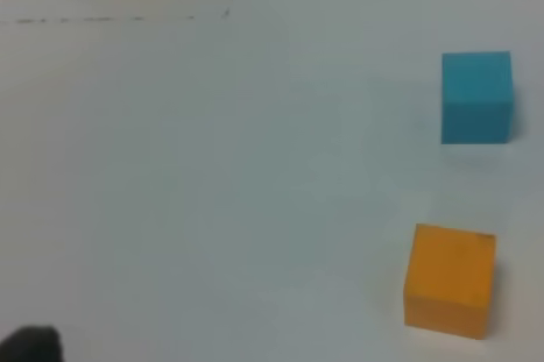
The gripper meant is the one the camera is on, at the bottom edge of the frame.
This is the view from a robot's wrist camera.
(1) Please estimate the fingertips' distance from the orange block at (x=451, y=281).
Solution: 0.239 m
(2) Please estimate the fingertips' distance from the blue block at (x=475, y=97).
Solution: 0.318 m
